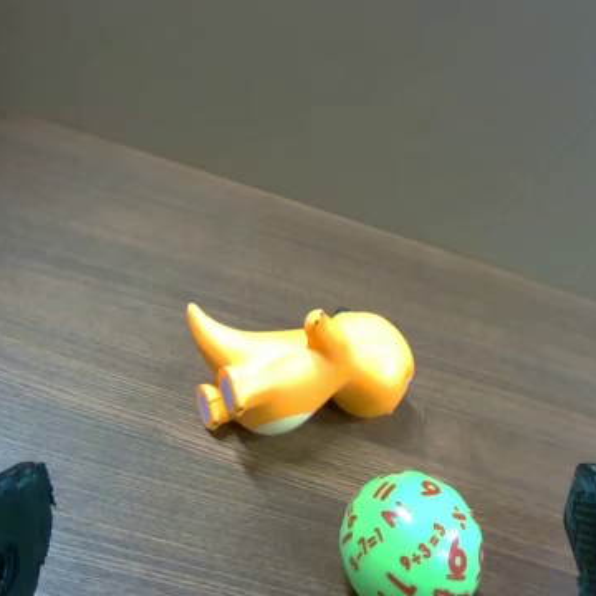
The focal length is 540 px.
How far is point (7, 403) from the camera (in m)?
0.293
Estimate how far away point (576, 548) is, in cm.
9.2
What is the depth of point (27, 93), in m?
0.617
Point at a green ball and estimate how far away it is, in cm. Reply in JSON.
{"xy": [413, 548], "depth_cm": 22.4}
